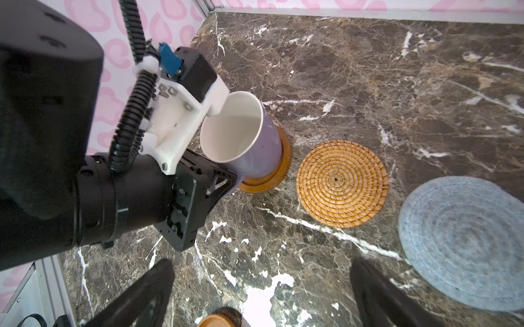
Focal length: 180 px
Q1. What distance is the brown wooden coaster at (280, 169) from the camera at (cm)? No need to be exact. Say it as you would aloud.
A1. twenty-six centimetres

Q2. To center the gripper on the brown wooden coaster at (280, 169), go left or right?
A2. right

